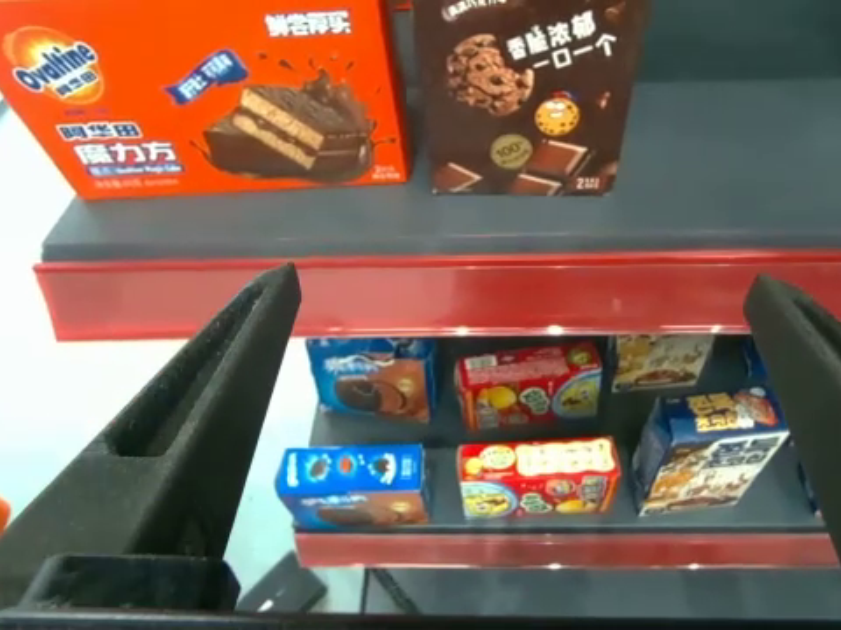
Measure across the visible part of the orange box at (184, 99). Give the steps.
True span: about 16.7 cm
Edges: (6, 99), (402, 99)
Span in pixels = 402 - 6 = 396 px
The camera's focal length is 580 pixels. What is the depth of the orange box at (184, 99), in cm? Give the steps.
Depth = focal length * true span / span in pixels = 580 * 16.7 / 396 = 24.5 cm
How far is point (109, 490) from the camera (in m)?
0.073
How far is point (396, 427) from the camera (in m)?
0.616
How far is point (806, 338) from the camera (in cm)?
10.3
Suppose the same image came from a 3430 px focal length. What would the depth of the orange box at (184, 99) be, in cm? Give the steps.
Depth = focal length * true span / span in pixels = 3430 * 16.7 / 396 = 144.6 cm
